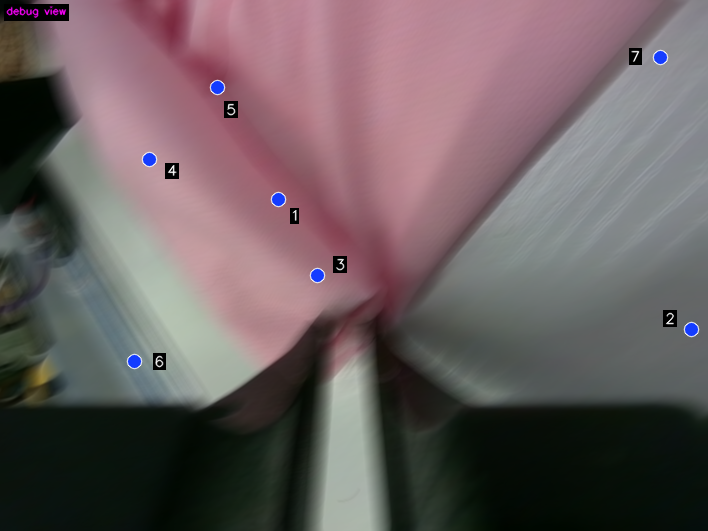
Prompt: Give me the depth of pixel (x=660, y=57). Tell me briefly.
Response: 7.9 centimetres.

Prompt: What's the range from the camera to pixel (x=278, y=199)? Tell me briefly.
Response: I'd say 15.2 centimetres.

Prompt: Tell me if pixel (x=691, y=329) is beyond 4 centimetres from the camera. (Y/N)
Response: Y

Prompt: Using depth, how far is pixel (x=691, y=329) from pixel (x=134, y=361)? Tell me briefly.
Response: Around 38.4 centimetres.

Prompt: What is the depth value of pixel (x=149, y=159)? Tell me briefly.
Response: About 16.1 centimetres from the camera.

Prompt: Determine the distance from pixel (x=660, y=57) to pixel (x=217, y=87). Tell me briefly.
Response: Looks like 14.8 centimetres.

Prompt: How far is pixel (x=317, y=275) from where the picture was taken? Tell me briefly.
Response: 13.9 centimetres from the camera.

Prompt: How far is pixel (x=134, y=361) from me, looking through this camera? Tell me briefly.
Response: 36.7 centimetres or so.

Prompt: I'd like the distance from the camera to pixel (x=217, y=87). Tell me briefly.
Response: Looks like 17.2 centimetres.

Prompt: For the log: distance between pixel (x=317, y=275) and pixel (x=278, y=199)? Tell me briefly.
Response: roughly 3.2 centimetres

